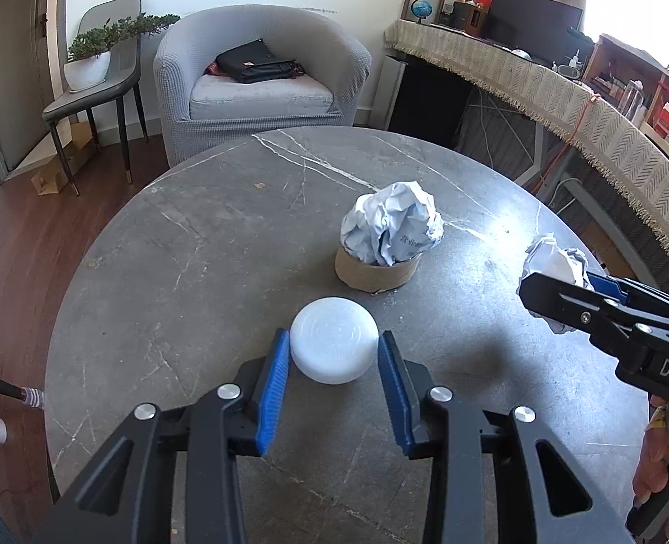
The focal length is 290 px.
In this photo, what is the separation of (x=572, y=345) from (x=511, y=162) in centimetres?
135.9

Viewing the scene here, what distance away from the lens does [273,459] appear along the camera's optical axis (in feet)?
0.327

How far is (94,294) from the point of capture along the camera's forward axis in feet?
0.414

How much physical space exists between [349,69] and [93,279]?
943 mm

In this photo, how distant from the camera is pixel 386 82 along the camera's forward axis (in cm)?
126.1

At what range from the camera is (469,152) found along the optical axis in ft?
4.664

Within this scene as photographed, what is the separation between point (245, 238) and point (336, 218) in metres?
0.063

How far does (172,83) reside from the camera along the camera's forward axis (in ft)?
1.999

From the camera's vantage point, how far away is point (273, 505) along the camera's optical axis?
86 millimetres

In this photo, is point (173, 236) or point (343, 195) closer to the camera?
point (173, 236)

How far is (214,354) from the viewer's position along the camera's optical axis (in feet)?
0.407

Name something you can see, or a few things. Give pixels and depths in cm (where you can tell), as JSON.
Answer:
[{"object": "short cardboard ring", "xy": [374, 275]}, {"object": "cloth-covered desk", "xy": [549, 79], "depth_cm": 53.3}, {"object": "grey armchair", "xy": [260, 69], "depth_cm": 83.9}, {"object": "potted plant", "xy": [90, 60]}, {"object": "grey marble table", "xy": [185, 258], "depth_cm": 15.4}, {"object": "ball", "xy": [549, 256], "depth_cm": 11.5}]

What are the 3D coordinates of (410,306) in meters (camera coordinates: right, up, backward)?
(0.043, -0.020, -0.160)

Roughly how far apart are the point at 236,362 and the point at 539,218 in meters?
0.321

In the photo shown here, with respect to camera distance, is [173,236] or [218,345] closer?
[218,345]

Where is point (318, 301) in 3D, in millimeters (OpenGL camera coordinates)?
(-7, -14, -133)

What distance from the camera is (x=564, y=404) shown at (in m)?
0.128

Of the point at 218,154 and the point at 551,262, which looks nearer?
the point at 551,262
